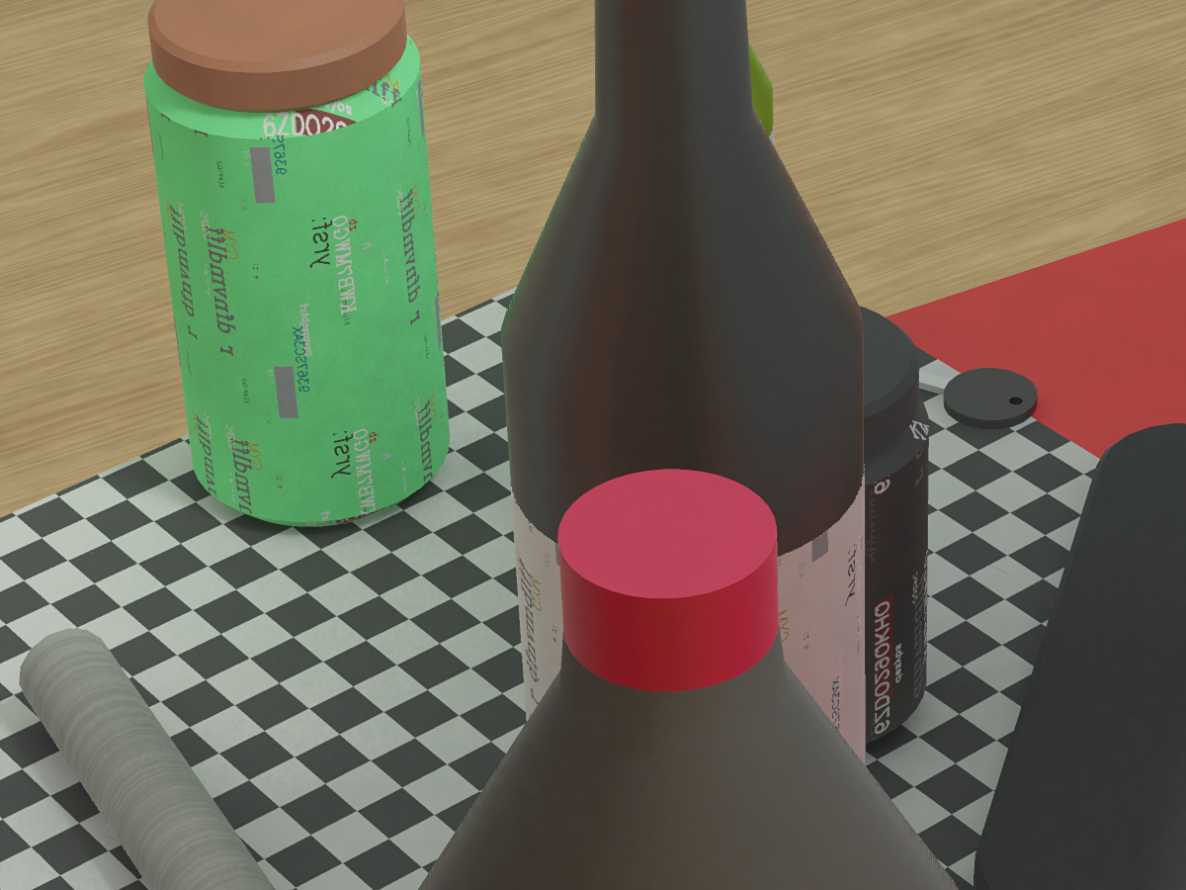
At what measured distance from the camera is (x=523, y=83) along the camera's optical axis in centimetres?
299.5

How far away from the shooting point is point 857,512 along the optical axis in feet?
2.61

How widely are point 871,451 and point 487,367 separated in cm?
23.1

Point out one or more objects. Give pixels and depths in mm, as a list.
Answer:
- key (984, 397): 1082 mm

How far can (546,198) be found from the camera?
2847 mm

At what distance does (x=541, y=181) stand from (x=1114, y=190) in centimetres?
43.5

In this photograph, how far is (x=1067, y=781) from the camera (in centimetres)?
92.9

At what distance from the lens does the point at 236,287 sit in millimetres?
1000

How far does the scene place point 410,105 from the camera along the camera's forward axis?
0.99m

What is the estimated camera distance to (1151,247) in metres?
1.15

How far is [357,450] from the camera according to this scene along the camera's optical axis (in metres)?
1.03

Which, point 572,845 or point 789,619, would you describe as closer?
point 572,845

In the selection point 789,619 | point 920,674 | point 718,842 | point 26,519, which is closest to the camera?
point 718,842

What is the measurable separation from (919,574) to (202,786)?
0.612ft

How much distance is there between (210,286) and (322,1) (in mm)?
82

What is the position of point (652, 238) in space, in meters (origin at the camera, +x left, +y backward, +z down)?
(-0.012, -0.746, -0.041)

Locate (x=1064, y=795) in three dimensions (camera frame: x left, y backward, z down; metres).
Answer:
(-0.117, -0.925, 0.087)

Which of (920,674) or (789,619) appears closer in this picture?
(789,619)
